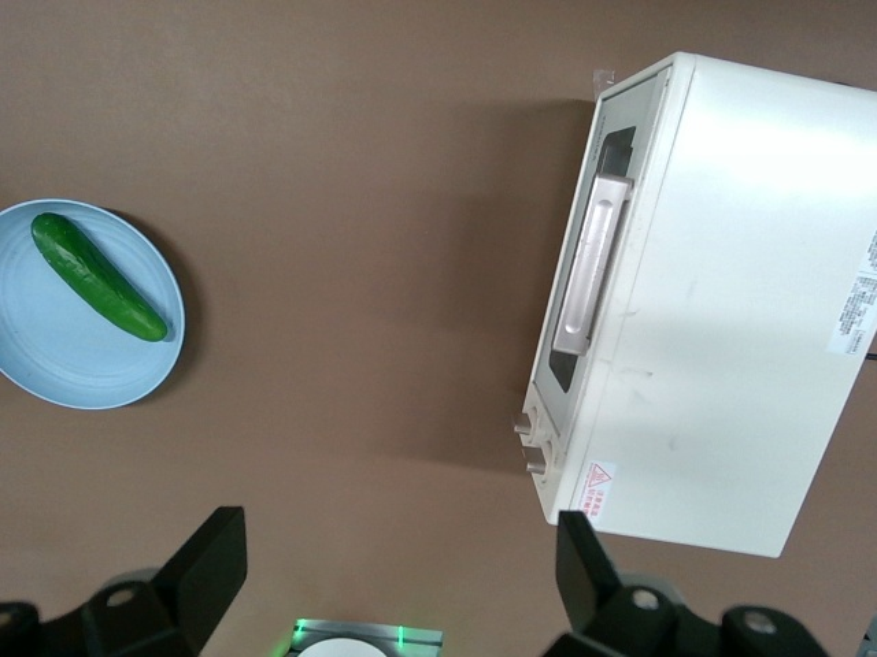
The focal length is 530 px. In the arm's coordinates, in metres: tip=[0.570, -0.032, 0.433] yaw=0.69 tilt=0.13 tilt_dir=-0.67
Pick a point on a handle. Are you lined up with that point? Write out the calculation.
Handle: at (610, 190)
Spot straight below the gripper: (425, 276)
Error right in the picture ≈ 0.136 m
Error up in the picture ≈ 0.088 m
Picture right, in the arm's axes = (cos(yaw), sin(yaw)) = (cos(0.69), sin(0.69)) = (0.771, 0.637)
Picture up, in the arm's axes = (-sin(yaw), cos(yaw)) = (-0.637, 0.771)
Move = error right × picture right + error up × picture up = 0.136 × (0.771, 0.637) + 0.088 × (-0.637, 0.771) = (0.049, 0.154) m
New position = tip + move = (0.570, -0.032) + (0.049, 0.154) = (0.619, 0.122) m
Length of the move = √(0.049² + 0.154²) = 0.162 m
Lined up (within 0.02 m)? 0.162 ≥ 0.02, so no
